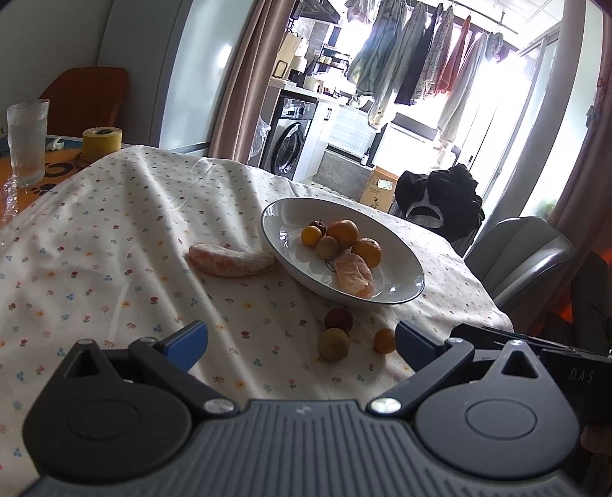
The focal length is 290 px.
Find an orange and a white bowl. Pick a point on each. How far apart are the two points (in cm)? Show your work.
Orange: at (366, 247), depth ≈ 33.9 cm
White bowl: at (398, 276), depth ≈ 34.1 cm
Gap in the image plane ≈ 5.6 cm
Depth gap = 34.1 − 33.9 = 0.2 cm
Distance = √(gap in the image plane² + depth gap²) = √(5.6² + 0.2²) = 5.6 cm
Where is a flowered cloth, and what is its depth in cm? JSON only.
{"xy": [92, 263], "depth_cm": 21.5}
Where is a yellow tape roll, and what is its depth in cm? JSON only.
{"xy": [100, 142], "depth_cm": 36.9}
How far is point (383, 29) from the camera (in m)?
1.546
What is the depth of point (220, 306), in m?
0.238
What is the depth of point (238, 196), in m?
0.418
